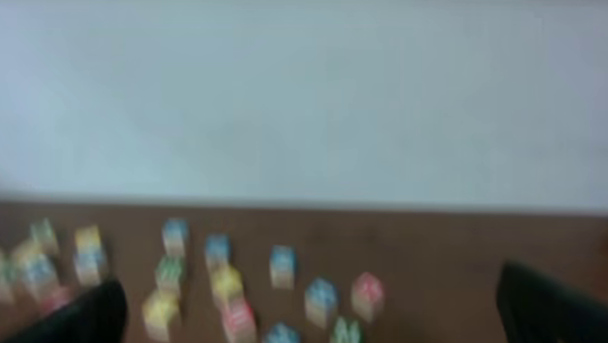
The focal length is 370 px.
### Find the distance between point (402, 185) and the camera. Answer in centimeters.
65.3 centimeters

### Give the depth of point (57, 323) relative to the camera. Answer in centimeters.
7.1 centimeters

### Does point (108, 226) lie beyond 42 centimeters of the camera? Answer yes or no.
yes

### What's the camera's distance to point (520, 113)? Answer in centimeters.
58.6 centimeters

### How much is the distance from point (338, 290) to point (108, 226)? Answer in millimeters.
395 millimeters

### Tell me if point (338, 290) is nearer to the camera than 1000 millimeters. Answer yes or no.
yes

